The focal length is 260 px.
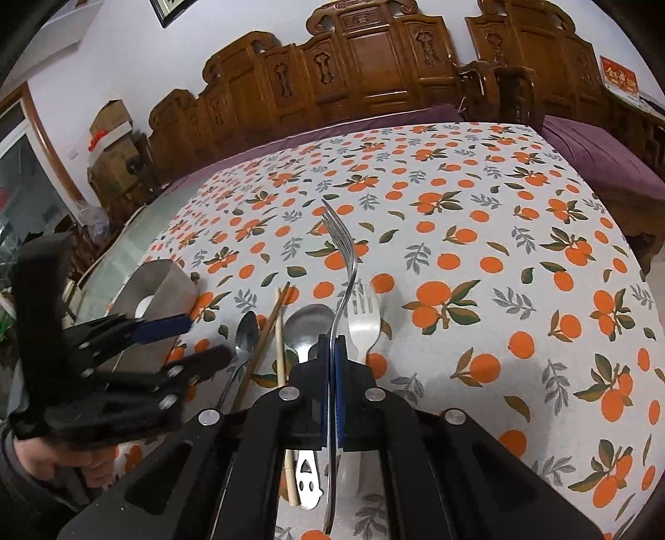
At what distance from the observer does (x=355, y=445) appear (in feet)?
0.22

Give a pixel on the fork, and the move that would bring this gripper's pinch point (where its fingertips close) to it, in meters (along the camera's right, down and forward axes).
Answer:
(341, 241), offset (0.006, -0.064, 0.049)

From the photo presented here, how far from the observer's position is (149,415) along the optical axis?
0.09 m

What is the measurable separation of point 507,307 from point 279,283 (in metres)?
0.21

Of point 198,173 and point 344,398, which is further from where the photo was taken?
point 198,173

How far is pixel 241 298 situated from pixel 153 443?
0.19 m

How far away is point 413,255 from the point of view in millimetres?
223

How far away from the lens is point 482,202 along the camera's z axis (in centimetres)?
24.0

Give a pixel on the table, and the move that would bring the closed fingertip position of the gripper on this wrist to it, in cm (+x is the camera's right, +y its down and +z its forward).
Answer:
[498,249], offset (15.0, -6.4, 6.5)

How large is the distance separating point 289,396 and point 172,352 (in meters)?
0.24

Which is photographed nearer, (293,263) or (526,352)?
(526,352)

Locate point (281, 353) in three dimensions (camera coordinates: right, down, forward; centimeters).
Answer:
(-4.0, 5.8, 19.7)

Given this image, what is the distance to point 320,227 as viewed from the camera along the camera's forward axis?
298 mm

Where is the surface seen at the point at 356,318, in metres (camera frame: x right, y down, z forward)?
(0.020, 0.029, 0.198)

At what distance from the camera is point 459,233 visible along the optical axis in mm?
222

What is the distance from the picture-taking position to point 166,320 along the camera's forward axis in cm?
18.8

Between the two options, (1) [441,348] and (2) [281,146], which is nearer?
(1) [441,348]

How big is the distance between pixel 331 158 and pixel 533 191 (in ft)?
1.15

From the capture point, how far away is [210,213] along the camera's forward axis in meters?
0.46
